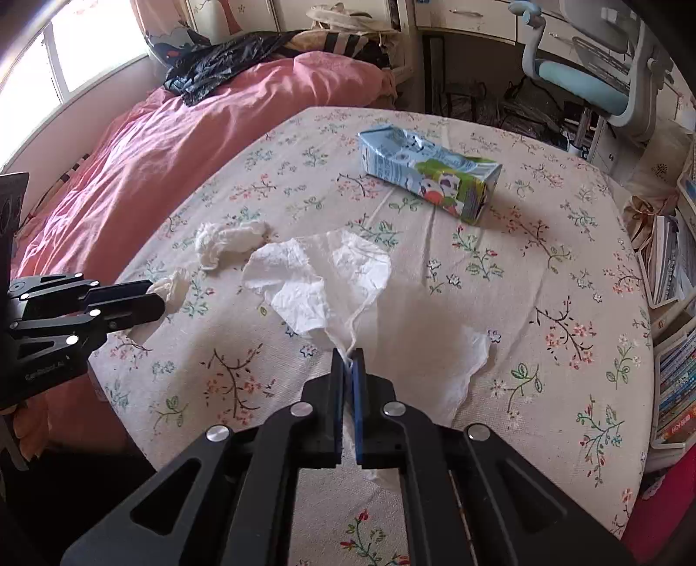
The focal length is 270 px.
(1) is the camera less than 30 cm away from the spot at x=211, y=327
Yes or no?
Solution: Yes
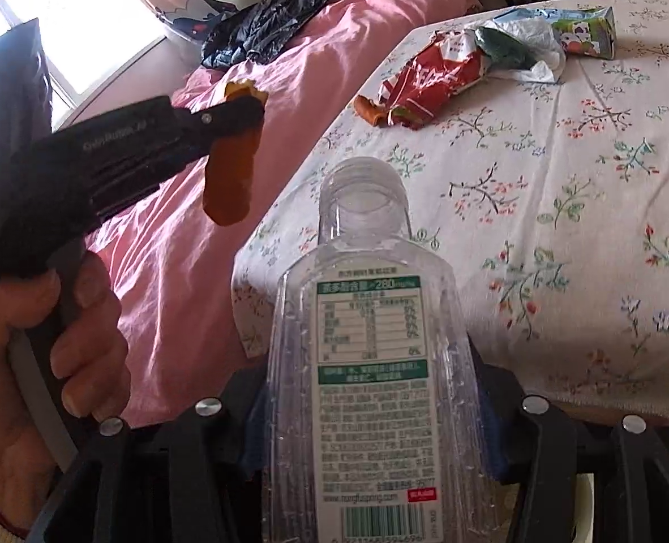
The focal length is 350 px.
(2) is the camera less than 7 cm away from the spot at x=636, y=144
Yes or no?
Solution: No
